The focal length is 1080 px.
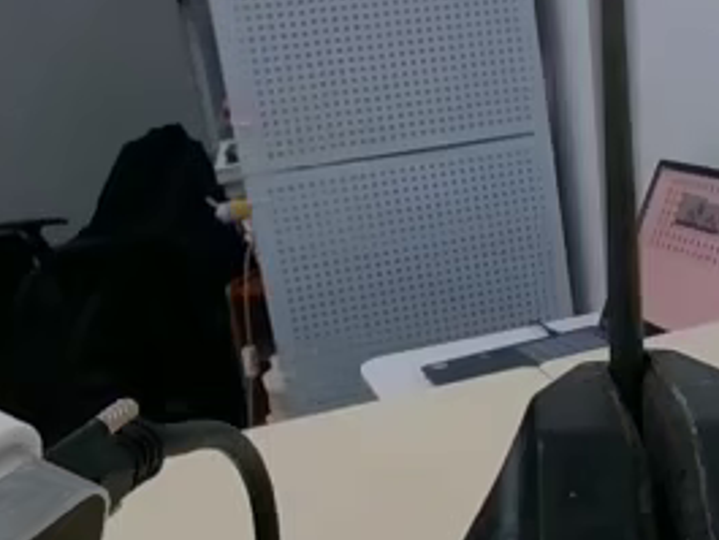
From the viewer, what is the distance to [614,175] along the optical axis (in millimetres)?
109

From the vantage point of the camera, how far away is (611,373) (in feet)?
0.304

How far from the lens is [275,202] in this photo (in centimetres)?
150.4

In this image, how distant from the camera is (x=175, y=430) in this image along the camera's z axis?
0.180m

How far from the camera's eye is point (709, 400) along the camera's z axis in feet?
0.257

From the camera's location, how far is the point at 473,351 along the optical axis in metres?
1.254
